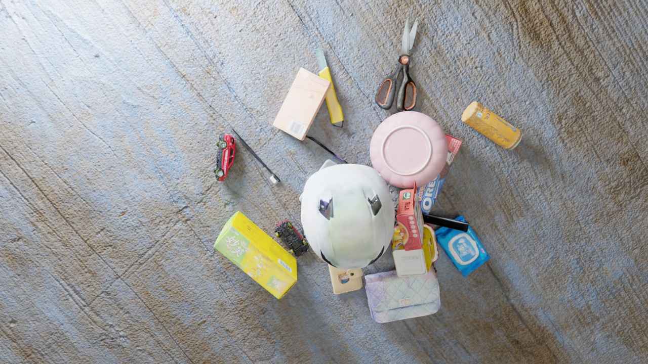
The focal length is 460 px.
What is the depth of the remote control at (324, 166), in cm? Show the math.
Opposite edges: (334, 161), (298, 198)
Actual span across the view ≈ 13.3 cm
Apparent span = √((334 - 298)² + (198 - 161)²) = 52 px
Distance from the camera = focal length · actual span / apparent span = 460 · 13.3 / 52 = 117.7 cm
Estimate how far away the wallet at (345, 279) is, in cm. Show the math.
Opposite edges: (330, 280), (362, 280)
Actual span across the view ≈ 8.4 cm
Apparent span = 362 - 330 = 32 px
Distance from the camera = focal length · actual span / apparent span = 460 · 8.4 / 32 = 120.8 cm
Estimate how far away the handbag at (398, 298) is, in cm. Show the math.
Opposite edges: (367, 300), (439, 287)
Actual span across the view ≈ 19.4 cm
Apparent span = √((439 - 367)² + (300 - 287)²) = 73 px
Distance from the camera = focal length · actual span / apparent span = 460 · 19.4 / 73 = 122.2 cm
